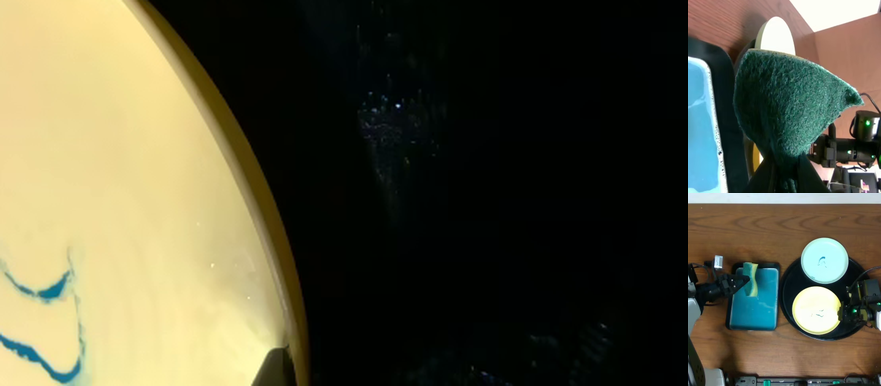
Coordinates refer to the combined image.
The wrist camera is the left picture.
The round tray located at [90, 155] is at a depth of 10.3 cm.
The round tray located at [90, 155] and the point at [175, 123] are 2.4 cm apart.
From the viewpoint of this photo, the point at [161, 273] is 10.7 cm away.
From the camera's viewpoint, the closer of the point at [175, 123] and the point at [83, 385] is the point at [175, 123].
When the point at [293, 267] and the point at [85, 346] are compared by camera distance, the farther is the point at [85, 346].
